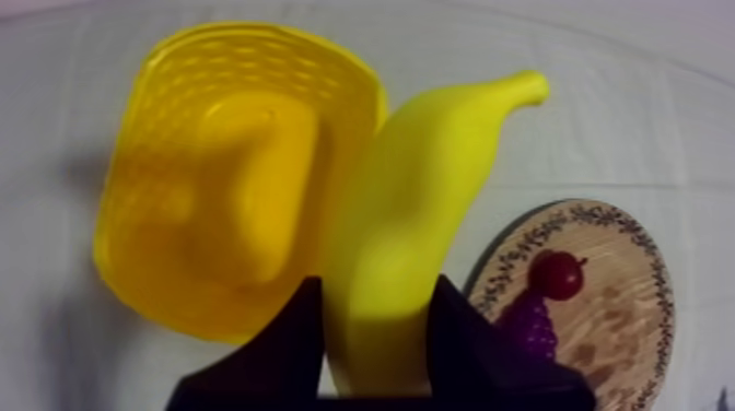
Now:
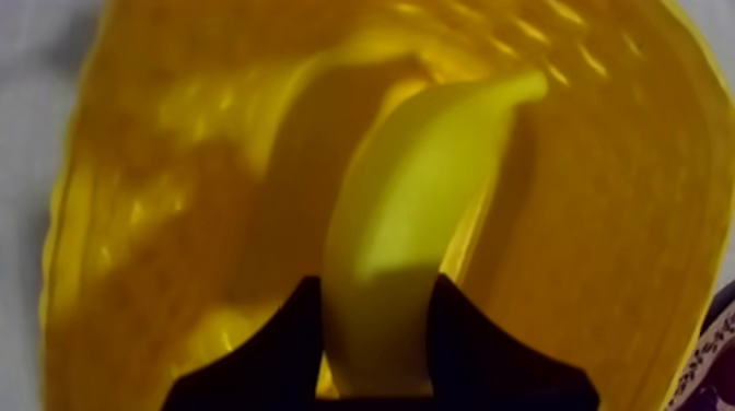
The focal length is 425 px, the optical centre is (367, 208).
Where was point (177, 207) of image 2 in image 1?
[156, 168]
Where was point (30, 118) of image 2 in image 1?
[74, 147]
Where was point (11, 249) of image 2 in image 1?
[58, 219]
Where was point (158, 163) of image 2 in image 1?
[149, 144]
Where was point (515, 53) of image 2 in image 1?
[303, 89]
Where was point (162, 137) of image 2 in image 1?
[151, 133]
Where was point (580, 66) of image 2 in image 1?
[326, 86]
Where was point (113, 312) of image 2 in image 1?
[127, 203]
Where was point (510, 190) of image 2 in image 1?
[318, 160]
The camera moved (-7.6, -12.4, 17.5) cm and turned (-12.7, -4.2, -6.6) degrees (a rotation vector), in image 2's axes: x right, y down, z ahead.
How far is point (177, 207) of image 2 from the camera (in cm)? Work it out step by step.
Same point in image 1: (156, 168)
Lens distortion: too large to triangulate
Estimated depth ≈ 14.4 cm
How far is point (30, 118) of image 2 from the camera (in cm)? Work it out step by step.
Same point in image 1: (74, 147)
Lens distortion: too large to triangulate
Estimated depth ≈ 17.1 cm
